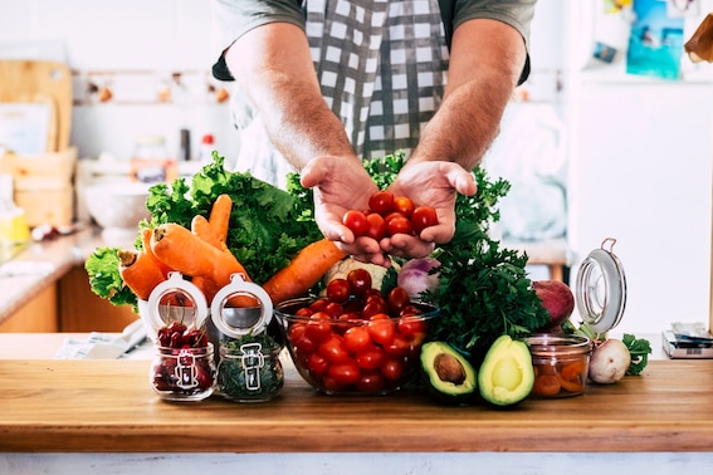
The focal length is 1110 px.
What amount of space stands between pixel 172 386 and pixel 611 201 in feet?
8.52

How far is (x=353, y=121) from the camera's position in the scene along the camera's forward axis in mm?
2423

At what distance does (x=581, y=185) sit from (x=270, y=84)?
1909 mm

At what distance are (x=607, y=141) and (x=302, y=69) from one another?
184 centimetres

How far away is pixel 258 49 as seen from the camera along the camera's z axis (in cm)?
214

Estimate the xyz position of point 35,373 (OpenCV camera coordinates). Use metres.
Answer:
(-0.44, 0.19, 1.53)

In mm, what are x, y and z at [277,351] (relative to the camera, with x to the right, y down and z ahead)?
(-100, 144, 1401)

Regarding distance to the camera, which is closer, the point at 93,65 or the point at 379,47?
the point at 379,47

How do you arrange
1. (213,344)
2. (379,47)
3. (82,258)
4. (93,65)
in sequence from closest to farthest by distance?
1. (213,344)
2. (379,47)
3. (82,258)
4. (93,65)

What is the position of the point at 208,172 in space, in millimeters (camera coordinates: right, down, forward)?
(-213, -93, 1593)

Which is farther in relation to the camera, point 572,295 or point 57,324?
point 57,324

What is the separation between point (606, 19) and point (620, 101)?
10.7 inches

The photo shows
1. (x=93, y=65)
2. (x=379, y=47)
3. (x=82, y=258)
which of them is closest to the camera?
(x=379, y=47)

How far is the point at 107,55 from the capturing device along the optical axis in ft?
14.0

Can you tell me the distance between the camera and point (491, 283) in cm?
139

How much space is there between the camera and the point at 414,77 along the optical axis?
2.44 metres

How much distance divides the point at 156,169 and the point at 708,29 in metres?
2.65

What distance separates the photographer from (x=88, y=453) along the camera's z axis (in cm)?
131

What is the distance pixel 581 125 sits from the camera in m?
3.70

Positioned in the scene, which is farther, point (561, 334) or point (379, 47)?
point (379, 47)

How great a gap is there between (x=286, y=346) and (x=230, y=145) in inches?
112

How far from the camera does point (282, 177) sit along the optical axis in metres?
2.50

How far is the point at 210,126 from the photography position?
14.1 feet
